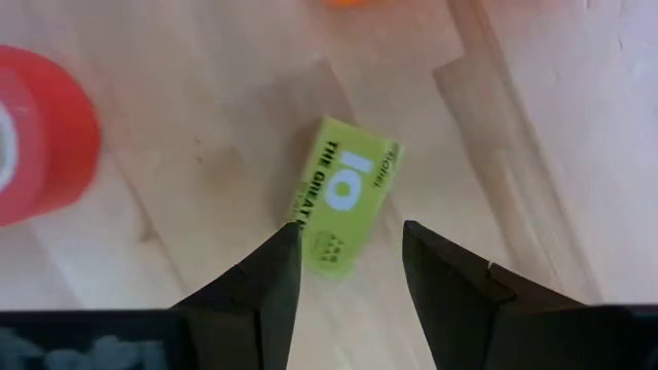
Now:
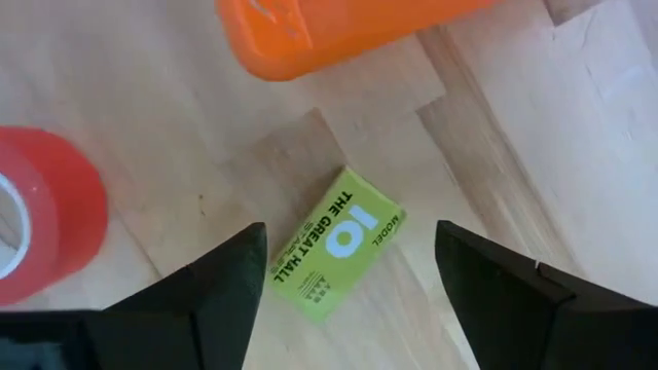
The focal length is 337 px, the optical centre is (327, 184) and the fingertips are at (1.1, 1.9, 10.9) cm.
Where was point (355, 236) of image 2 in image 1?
[353, 185]
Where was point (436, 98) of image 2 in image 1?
[454, 59]
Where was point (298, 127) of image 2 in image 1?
[305, 77]
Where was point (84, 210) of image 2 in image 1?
[75, 140]
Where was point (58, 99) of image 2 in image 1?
[55, 22]
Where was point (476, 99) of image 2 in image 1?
[496, 64]
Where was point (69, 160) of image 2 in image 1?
[62, 86]
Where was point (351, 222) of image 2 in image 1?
[345, 171]
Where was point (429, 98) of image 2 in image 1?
[446, 58]
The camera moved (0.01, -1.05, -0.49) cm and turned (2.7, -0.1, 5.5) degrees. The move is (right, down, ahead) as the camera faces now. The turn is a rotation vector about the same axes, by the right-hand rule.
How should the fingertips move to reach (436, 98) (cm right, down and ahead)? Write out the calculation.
Same point in image 1: (454, 59)
Lens distortion: small
With the camera's turn undone = (454, 59) rotated by (-2.7, 0.1, -5.5) degrees = (441, 65)
Disparity in y = 65 - 98 = -33 px
Pixels from centre = 65 - 184 = -119 px
Depth = (focal length * move down - pixels from centre * move ahead) / disparity = (337 * (-1.05) - (-119) * (-0.49)) / (-33) = (-353.85 - 58.31) / (-33) = -412.16 / (-33) = 12.5 cm
Right of the camera = (x - centre x) * depth / focal length = (436 - 327) * 12.5 / 337 = 4.0 cm
Down from the camera = (y - centre y) * depth / focal length = (98 - 184) * 12.5 / 337 = -3.2 cm
Offset = (right, down, depth) - fingertips = (4.0, -3.2, 12.5) - (1.1, 1.9, 10.9) = (2.9, -5.1, 1.6) cm
If I closed now, would that point be between the fingertips? no
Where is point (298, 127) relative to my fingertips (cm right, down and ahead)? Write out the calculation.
Same point in image 1: (305, 77)
Lens distortion: small
With the camera's turn undone = (305, 77) rotated by (-2.7, 0.1, -5.5) degrees = (297, 97)
Disparity in y = 97 - 127 = -30 px
Pixels from centre = 97 - 184 = -87 px
Depth = (focal length * move down - pixels from centre * move ahead) / disparity = (337 * (-1.05) - (-87) * (-0.49)) / (-30) = (-353.85 - 42.63) / (-30) = -396.48 / (-30) = 13.2 cm
Right of the camera = (x - centre x) * depth / focal length = (298 - 327) * 13.2 / 337 = -1.1 cm
Down from the camera = (y - centre y) * depth / focal length = (127 - 184) * 13.2 / 337 = -2.2 cm
Offset = (right, down, depth) - fingertips = (-1.1, -2.2, 13.2) - (1.1, 1.9, 10.9) = (-2.2, -4.1, 2.3) cm
If I closed now, would that point be between the fingertips? no
